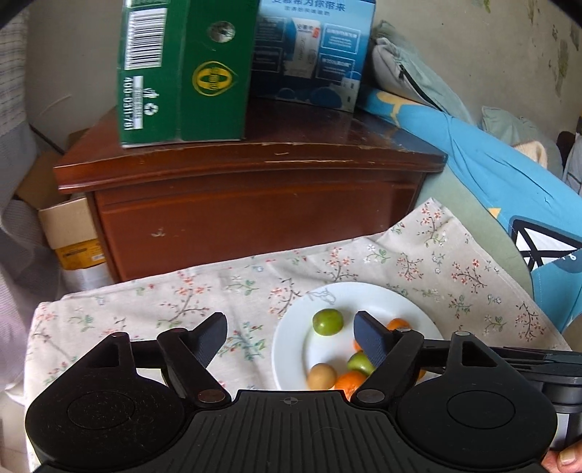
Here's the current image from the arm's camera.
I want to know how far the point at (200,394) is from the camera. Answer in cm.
The depth is 6.2 cm.
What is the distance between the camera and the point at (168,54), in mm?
About 154 mm from the camera.
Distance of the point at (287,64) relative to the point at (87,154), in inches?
It's about 14.8 in.
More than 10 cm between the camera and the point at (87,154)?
Yes
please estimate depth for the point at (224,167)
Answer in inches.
Maybe 9.2 in.
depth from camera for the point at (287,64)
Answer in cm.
40.4 cm, roughly.
